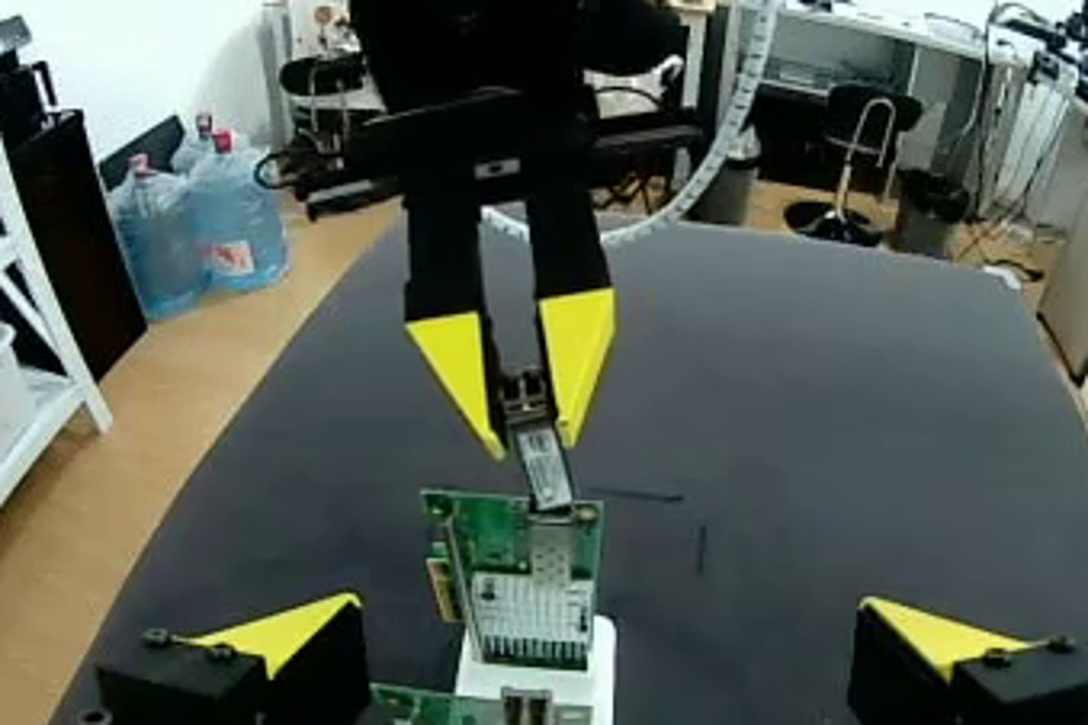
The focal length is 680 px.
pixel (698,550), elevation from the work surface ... 0 inches
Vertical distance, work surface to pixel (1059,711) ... 10 inches
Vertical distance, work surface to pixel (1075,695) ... 10 inches
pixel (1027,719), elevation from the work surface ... 10 inches
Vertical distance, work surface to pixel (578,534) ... 5 inches
